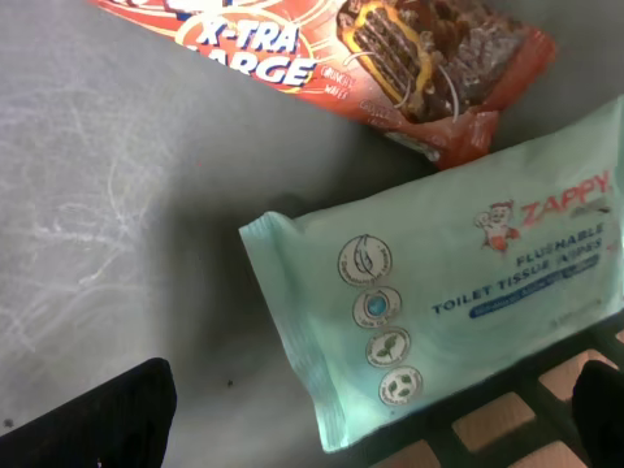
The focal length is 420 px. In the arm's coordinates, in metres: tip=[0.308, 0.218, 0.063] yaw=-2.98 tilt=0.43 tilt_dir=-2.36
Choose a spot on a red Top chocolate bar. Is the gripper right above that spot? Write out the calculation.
Red Top chocolate bar: pixel (415, 65)
Going straight down, the gripper lands at: (335, 337)
Gap right in the image ≈ 0.023 m
Gap up in the image ≈ 0.074 m
Image right, in the arm's axes = (cos(yaw), sin(yaw)) = (cos(-2.98), sin(-2.98)) = (-0.987, -0.161)
Image up, in the arm's axes = (-sin(yaw), cos(yaw)) = (0.161, -0.987)
Move = gap right × image right + gap up × image up = 0.023 × (-0.987, -0.161) + 0.074 × (0.161, -0.987) = (-0.011, -0.077) m
Goal = tip + move = (0.308, 0.218) + (-0.011, -0.077) = (0.297, 0.141) m
Distance to move = √((-0.011)² + (-0.077)²) = 0.078 m
Lined up (within 0.02 m)? 0.078 ≥ 0.02, so no
